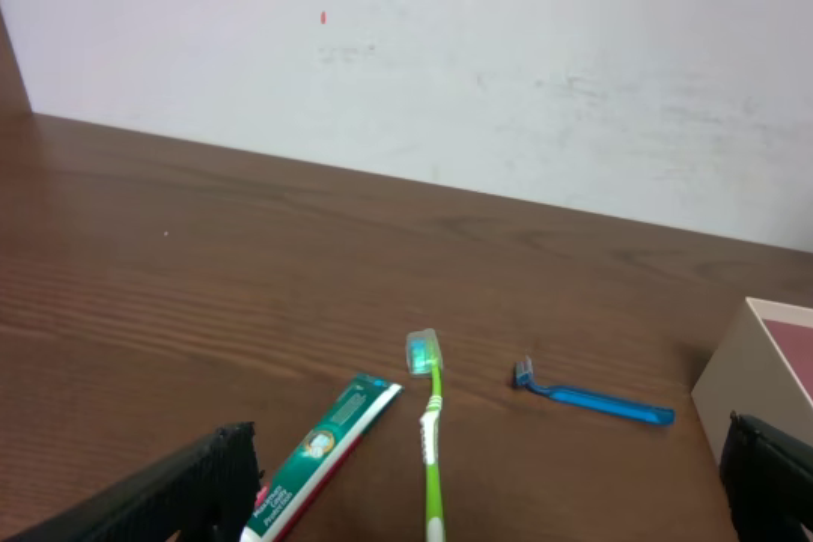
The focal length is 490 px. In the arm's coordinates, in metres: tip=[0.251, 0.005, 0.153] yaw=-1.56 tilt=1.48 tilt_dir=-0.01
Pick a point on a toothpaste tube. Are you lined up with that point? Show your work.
Toothpaste tube: pixel (318, 456)
Where the gripper would land, going straight down: below the image
Error right in the image ≈ -0.055 m
Error up in the image ≈ 0.100 m
Image right, in the arm's axes = (cos(yaw), sin(yaw)) = (cos(-1.56), sin(-1.56)) = (0.011, -1.000)
Image up, in the arm's axes = (-sin(yaw), cos(yaw)) = (1.000, 0.011)
Move = error right × image right + error up × image up = -0.055 × (0.011, -1.000) + 0.100 × (1.000, 0.011) = (0.099, 0.056) m
New position = tip + move = (0.251, 0.005) + (0.099, 0.056) = (0.350, 0.061) m
Distance to move = √(0.099² + 0.056²) = 0.114 m
Lined up (within 0.02 m)? 0.114 ≥ 0.02, so no
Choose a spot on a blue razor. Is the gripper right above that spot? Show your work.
Blue razor: pixel (613, 405)
Where the gripper would land, going straight down: below the image
Error right in the image ≈ 0.123 m
Error up in the image ≈ 0.173 m
Image right, in the arm's axes = (cos(yaw), sin(yaw)) = (cos(-1.56), sin(-1.56)) = (0.011, -1.000)
Image up, in the arm's axes = (-sin(yaw), cos(yaw)) = (1.000, 0.011)
Move = error right × image right + error up × image up = 0.123 × (0.011, -1.000) + 0.173 × (1.000, 0.011) = (0.174, -0.121) m
New position = tip + move = (0.251, 0.005) + (0.174, -0.121) = (0.425, -0.116) m
Distance to move = √(0.174² + (-0.121)²) = 0.212 m
Lined up (within 0.02 m)? 0.212 ≥ 0.02, so no
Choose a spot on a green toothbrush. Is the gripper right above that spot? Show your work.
Green toothbrush: pixel (425, 362)
Where the gripper would land, going straight down: below the image
Error right in the image ≈ -0.008 m
Error up in the image ≈ 0.187 m
Image right, in the arm's axes = (cos(yaw), sin(yaw)) = (cos(-1.56), sin(-1.56)) = (0.011, -1.000)
Image up, in the arm's axes = (-sin(yaw), cos(yaw)) = (1.000, 0.011)
Move = error right × image right + error up × image up = -0.008 × (0.011, -1.000) + 0.187 × (1.000, 0.011) = (0.187, 0.010) m
New position = tip + move = (0.251, 0.005) + (0.187, 0.010) = (0.438, 0.015) m
Distance to move = √(0.187² + 0.010²) = 0.187 m
Lined up (within 0.02 m)? 0.187 ≥ 0.02, so no
